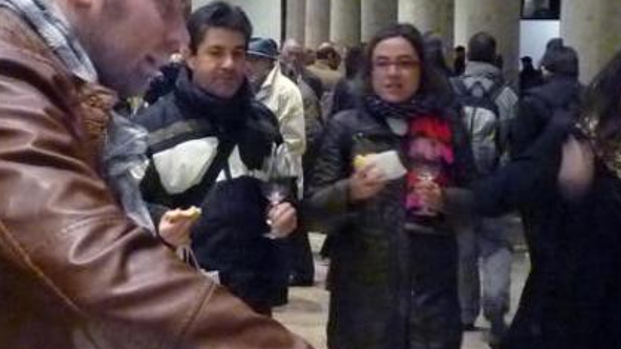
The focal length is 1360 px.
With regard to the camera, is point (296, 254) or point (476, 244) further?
point (476, 244)

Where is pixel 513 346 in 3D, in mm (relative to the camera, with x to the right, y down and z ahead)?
(674, 573, 4512)

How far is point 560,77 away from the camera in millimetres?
6278

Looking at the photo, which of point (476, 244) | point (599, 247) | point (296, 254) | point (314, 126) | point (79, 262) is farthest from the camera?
point (314, 126)

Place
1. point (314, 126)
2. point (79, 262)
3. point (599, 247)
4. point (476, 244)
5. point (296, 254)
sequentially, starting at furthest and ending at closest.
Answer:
point (314, 126)
point (476, 244)
point (296, 254)
point (599, 247)
point (79, 262)

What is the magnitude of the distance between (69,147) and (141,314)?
0.23 meters

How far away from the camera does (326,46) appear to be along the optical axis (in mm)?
15814

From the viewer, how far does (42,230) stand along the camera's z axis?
155 cm

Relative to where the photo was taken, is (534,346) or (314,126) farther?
(314,126)

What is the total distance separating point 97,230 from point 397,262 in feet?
10.6

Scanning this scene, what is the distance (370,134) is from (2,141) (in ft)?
11.0

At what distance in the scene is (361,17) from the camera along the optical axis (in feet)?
72.5

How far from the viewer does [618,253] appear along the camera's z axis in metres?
4.34

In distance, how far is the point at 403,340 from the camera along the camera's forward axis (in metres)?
4.71

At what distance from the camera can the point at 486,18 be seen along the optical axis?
1506cm

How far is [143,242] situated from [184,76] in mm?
3057

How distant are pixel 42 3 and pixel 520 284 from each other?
28.8 ft

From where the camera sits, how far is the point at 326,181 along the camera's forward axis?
4855 millimetres

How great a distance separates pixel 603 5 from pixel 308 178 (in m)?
6.90

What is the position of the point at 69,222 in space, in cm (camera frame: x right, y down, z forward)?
(-27, 5, 156)

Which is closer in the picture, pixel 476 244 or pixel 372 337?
pixel 372 337

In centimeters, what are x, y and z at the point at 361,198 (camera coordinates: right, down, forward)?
(18, 8, 470)

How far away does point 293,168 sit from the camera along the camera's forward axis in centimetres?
482
